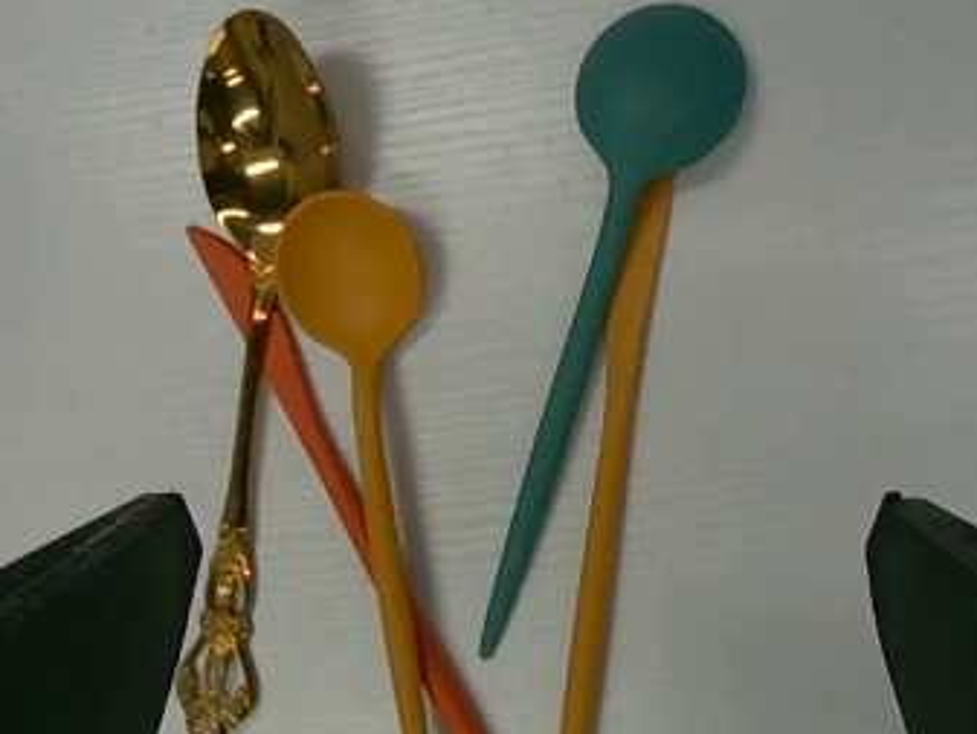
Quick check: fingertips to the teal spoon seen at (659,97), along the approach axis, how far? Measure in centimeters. About 14.8 cm, forward only.
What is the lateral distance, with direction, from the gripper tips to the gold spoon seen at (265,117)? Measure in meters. About 0.066 m to the left, I think.
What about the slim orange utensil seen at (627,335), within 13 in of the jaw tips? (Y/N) Y.
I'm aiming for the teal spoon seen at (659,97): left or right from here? Right!
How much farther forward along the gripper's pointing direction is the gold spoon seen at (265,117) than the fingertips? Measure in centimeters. Around 15.3 cm to go.
